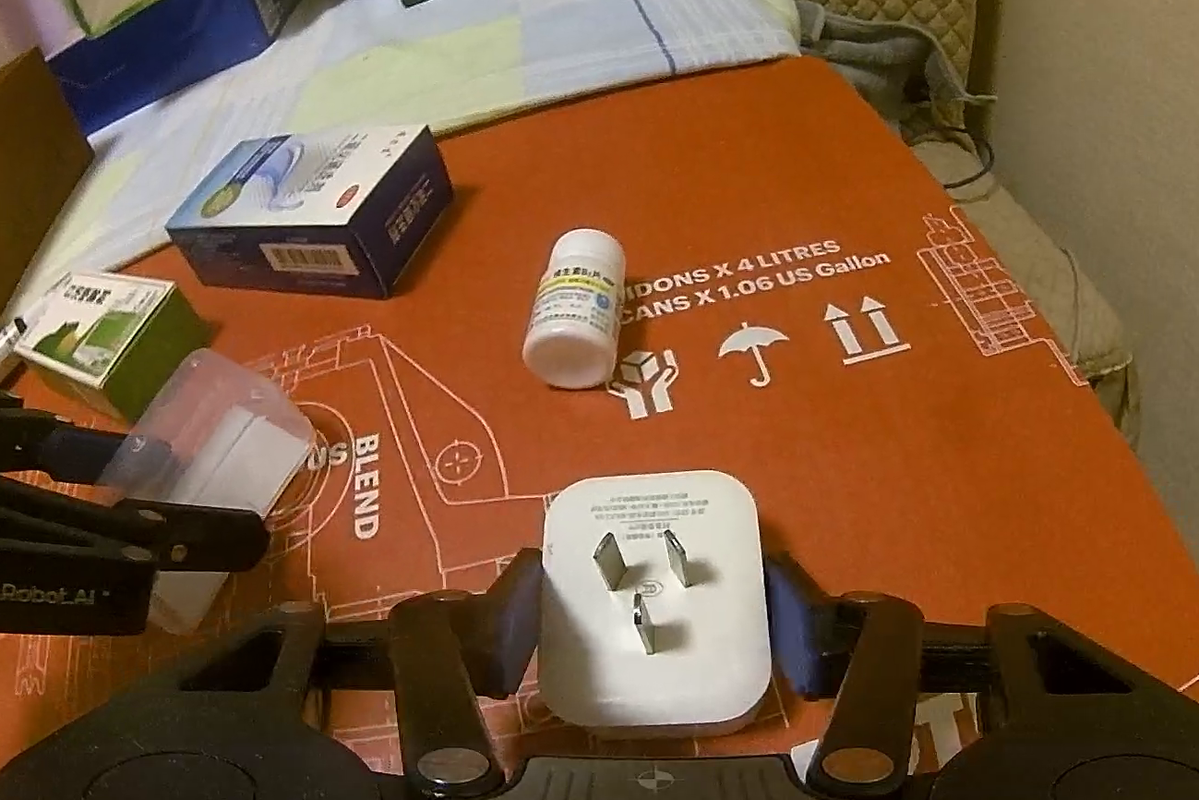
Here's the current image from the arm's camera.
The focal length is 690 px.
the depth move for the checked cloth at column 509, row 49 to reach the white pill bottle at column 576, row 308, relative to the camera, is closer
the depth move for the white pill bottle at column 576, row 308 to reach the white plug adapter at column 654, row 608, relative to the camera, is closer
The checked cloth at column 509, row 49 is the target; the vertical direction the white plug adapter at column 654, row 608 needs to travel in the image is up.
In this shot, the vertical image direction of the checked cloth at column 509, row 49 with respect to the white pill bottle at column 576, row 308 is up.
